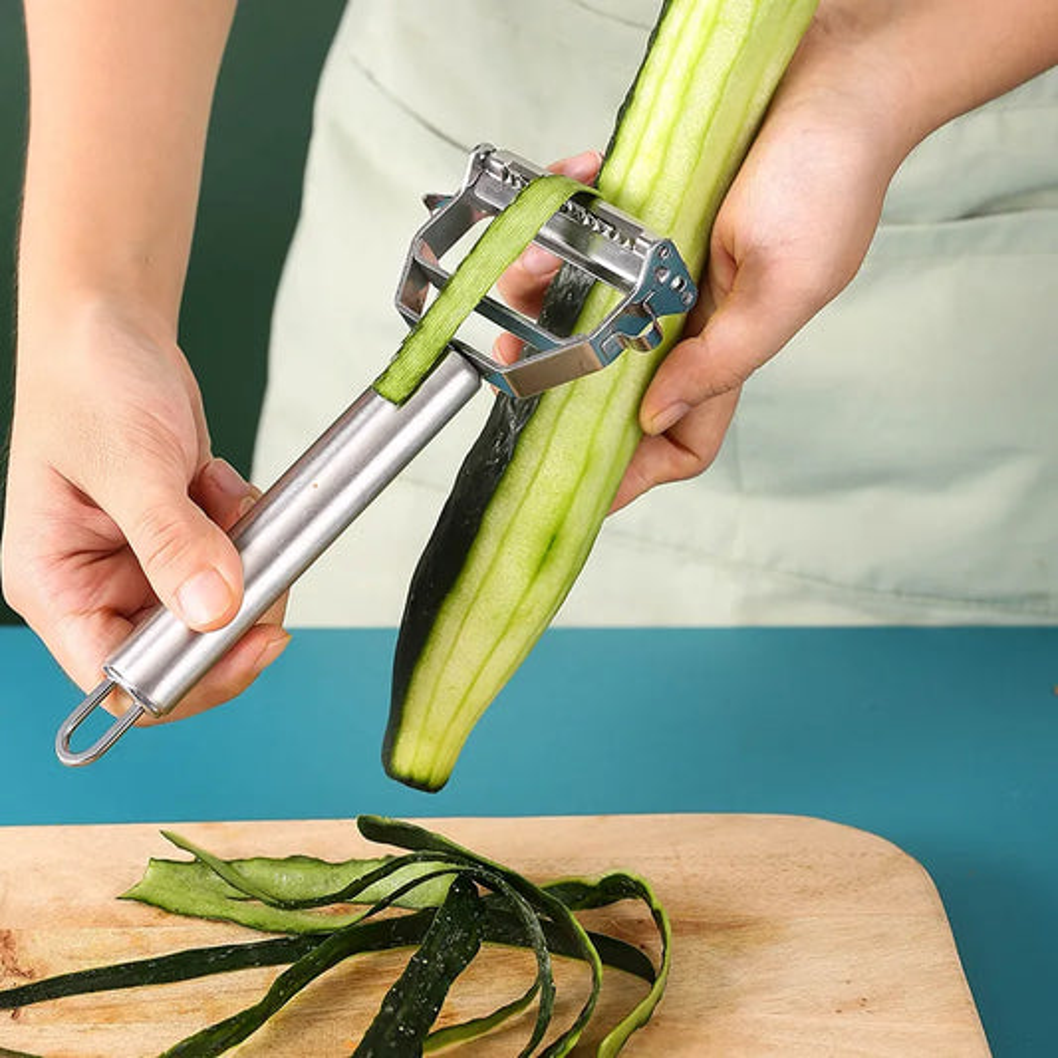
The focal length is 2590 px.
The camera's distance to the peeler metal handle comes out to 610 mm.
The estimated depth of the cucumber peel strip at x=473, y=282 from the camera is 585 mm.
By my estimate, the peeler pivot head is 606 mm from the camera.
Measured from the camera, the closer of pixel x=558, y=318 and pixel x=753, y=783 is pixel x=558, y=318.
From the viewpoint of this photo, pixel x=842, y=886 is 701 mm away.
From where the picture was taken, pixel x=132, y=98 is about 775 mm away.
